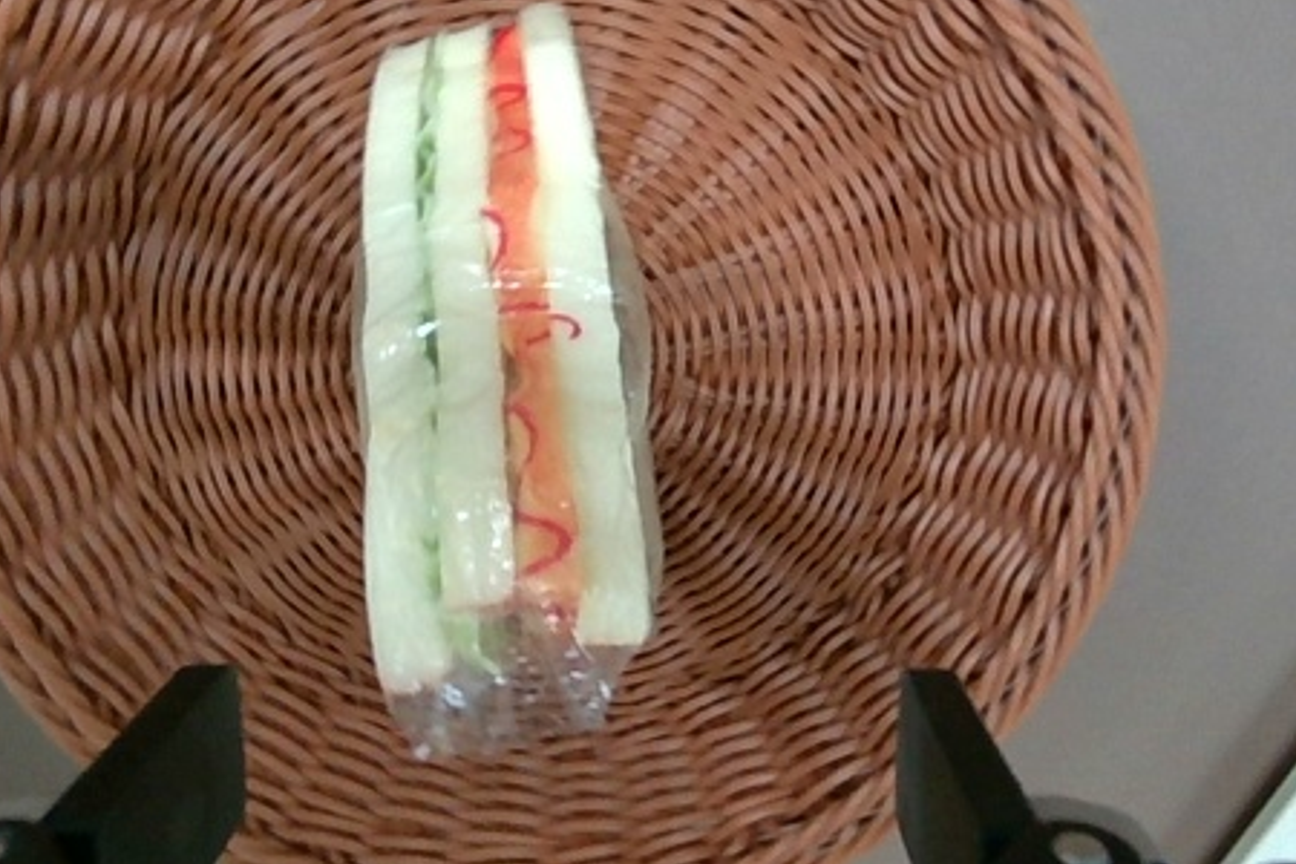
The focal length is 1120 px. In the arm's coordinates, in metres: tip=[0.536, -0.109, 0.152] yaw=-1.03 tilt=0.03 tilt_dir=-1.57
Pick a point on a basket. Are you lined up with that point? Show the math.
Basket: pixel (874, 168)
Where the gripper would land: (585, 610)
Gap right in the image ~ 0.072 m
Gap up in the image ~ 0.069 m
Image right, in the arm's axes = (cos(yaw), sin(yaw)) = (cos(-1.03), sin(-1.03)) = (0.515, -0.857)
Image up, in the arm's axes = (-sin(yaw), cos(yaw)) = (0.857, 0.515)
Move = gap right * image right + gap up * image up = 0.072 * (0.515, -0.857) + 0.069 * (0.857, 0.515) = (0.096, -0.026) m
Target = tip + move = (0.536, -0.109) + (0.096, -0.026) = (0.632, -0.135) m
Length of the move = sqrt(0.096**2 + (-0.026)**2) = 0.099 m
Lined up (within 0.02 m)? 0.099 >= 0.02, so no
